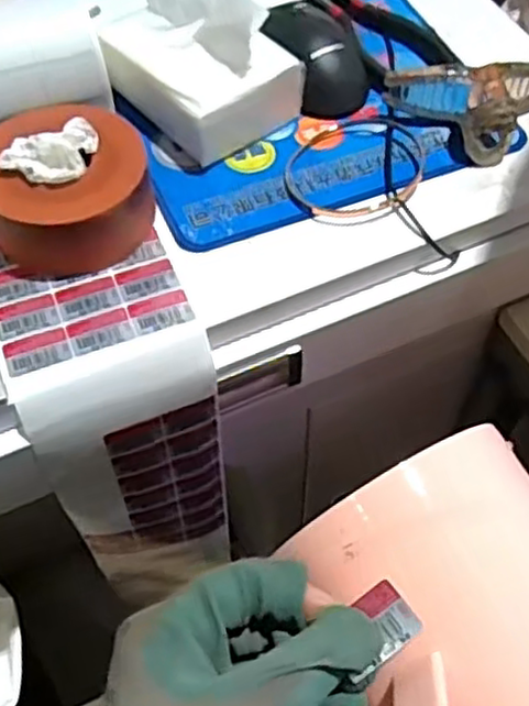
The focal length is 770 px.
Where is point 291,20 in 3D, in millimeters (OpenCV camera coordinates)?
(20, -233, 546)

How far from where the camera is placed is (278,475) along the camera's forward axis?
25.51 inches

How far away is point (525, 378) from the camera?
1.926 feet

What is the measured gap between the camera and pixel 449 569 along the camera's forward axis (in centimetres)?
32.4

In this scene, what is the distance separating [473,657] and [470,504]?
0.065m

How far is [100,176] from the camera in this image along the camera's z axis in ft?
1.470

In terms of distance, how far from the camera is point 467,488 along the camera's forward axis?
33.9 centimetres

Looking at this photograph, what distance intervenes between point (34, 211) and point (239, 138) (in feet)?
0.491

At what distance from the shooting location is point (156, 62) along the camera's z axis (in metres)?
0.496

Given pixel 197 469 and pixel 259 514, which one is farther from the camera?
pixel 259 514

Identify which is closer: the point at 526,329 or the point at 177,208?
the point at 177,208

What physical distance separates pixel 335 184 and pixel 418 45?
161 millimetres

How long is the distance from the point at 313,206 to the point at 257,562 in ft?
0.847

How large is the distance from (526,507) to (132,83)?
36.5cm

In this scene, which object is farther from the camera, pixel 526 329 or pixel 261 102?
pixel 526 329

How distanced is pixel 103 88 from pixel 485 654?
1.281ft

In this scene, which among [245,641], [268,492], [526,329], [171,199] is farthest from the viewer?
[268,492]

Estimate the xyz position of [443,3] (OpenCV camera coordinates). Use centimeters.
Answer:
(14.4, -27.9, 61.5)

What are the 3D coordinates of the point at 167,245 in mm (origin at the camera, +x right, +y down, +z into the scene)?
(-58, -65, 474)

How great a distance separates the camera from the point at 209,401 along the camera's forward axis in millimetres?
466

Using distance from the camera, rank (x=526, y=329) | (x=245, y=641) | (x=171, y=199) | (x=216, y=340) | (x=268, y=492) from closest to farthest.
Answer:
(x=245, y=641)
(x=216, y=340)
(x=171, y=199)
(x=526, y=329)
(x=268, y=492)

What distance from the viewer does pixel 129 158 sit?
0.454 meters

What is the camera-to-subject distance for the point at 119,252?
1.531ft
